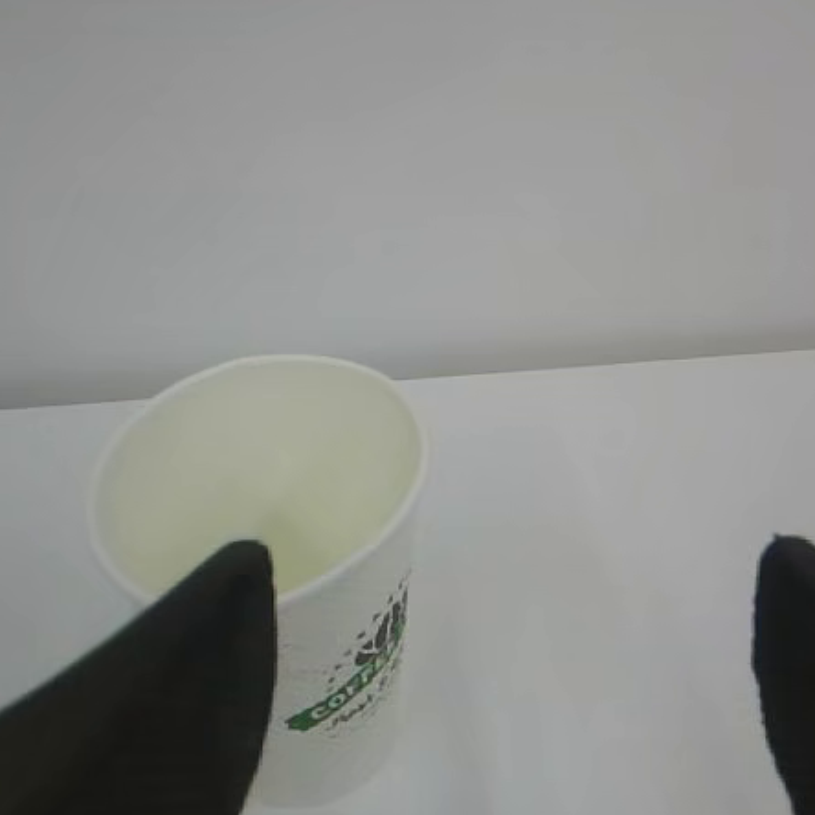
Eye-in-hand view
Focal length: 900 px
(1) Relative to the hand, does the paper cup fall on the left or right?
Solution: Left.
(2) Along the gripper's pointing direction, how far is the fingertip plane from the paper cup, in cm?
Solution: About 14.6 centimetres.
